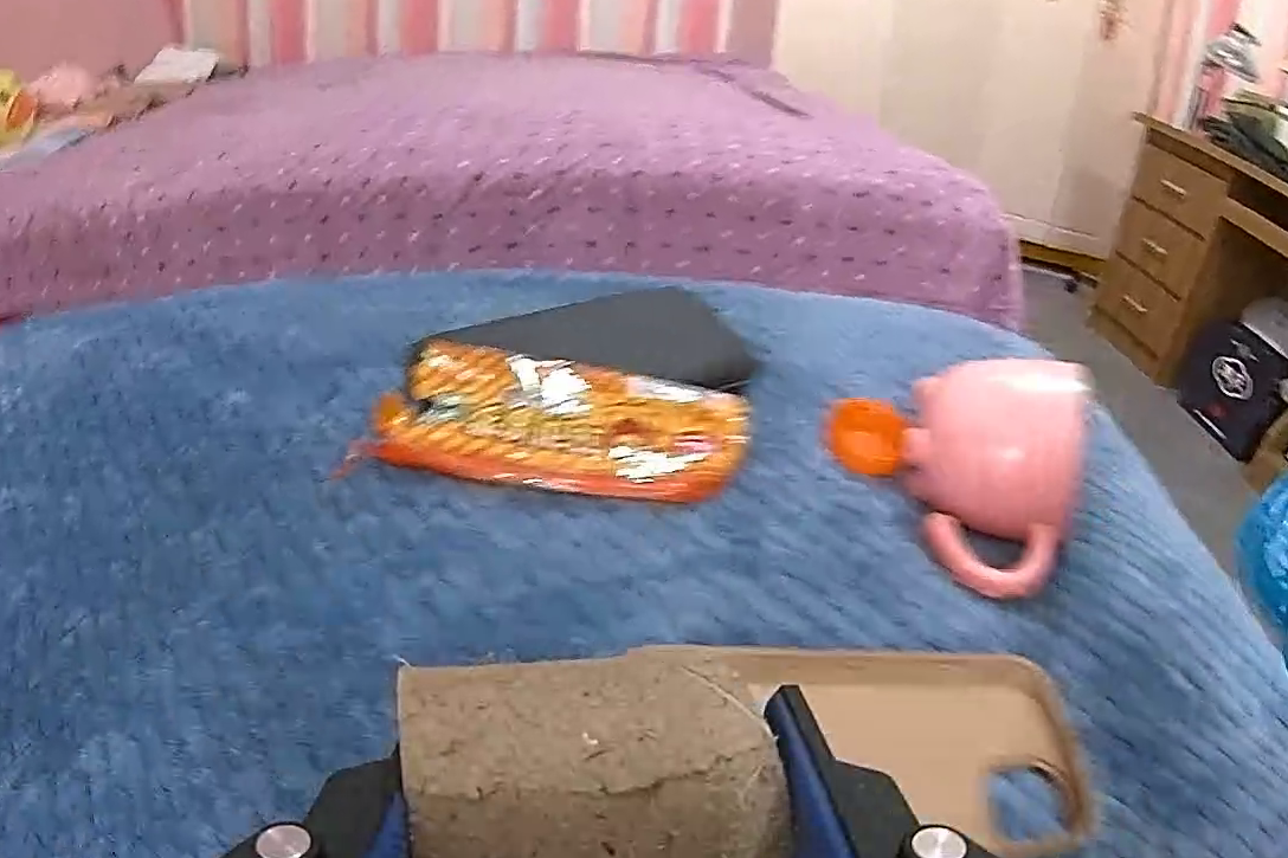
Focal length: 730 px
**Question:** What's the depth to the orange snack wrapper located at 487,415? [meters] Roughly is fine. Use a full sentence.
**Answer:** From the viewpoint of this photo, the orange snack wrapper located at 487,415 is 0.29 meters away.

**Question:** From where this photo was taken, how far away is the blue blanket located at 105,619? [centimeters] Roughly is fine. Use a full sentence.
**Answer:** The blue blanket located at 105,619 appears at a camera distance of 21 centimeters.

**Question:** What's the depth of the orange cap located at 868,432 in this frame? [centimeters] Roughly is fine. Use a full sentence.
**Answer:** The z-distance from the camera to the orange cap located at 868,432 is 32 centimeters.

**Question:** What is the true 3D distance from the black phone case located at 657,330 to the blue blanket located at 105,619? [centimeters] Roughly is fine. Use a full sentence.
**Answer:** From the black phone case located at 657,330 to the blue blanket located at 105,619 it is 27 centimeters.

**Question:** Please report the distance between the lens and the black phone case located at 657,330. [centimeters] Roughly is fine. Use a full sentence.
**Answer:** From where the picture was taken, the black phone case located at 657,330 is about 35 centimeters away.

